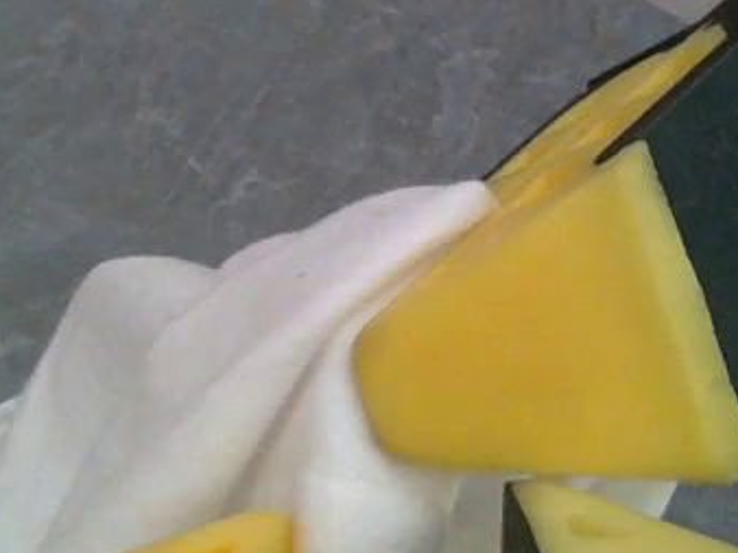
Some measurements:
How far from the camera would you say the surface at (723, 156) is? Report lengths in centimetres. Answer in JSON.
Answer:
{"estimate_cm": 8.5}
What's the distance to the surface at (415, 339) from the camera position? Report lengths in centimetres. Answer in JSON.
Answer:
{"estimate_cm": 9.2}
Which of these is closer to the viewer: the surface at (472, 468) or the surface at (145, 40)? Answer in JSON.
Answer:
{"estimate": "surface at (472, 468)"}
I want to know how far the surface at (448, 226) is from the camera. Report lengths in centimetres. Answer in JSON.
Answer:
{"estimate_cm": 10.3}
Is the surface at (625, 460) out past 3.5cm from the camera? Answer in JSON.
Answer:
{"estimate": true}
What is the distance between the camera and the surface at (350, 191)? Report lengths in centimetres. Answer in JSON.
Answer:
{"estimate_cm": 46.5}
Please compute the straight-line distance between the surface at (448, 226) and the surface at (415, 339). Report lengths in centimetres. Answer in JSON.
Answer:
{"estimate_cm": 1.8}
